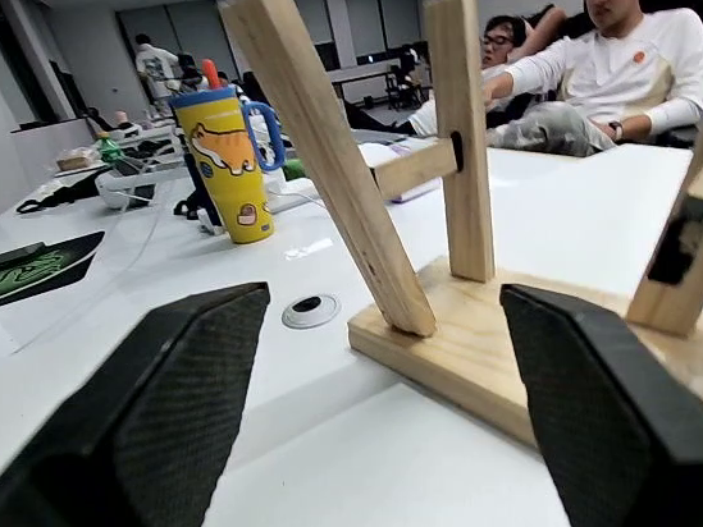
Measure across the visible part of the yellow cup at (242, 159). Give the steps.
True size: about 20.7 cm
Edges: (215, 90), (272, 232)
Apparent size = sqrt((272 - 215)^2 + (232 - 90)^2) = 153 px
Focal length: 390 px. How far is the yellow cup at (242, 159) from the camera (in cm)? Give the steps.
Depth = focal length * true size / apparent size = 390 * 20.7 / 153 = 52.8 cm
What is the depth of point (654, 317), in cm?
23.8
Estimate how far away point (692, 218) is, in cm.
12.6
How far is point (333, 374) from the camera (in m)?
0.292
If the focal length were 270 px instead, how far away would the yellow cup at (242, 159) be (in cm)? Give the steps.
Depth = focal length * true size / apparent size = 270 * 20.7 / 153 = 36.5 cm
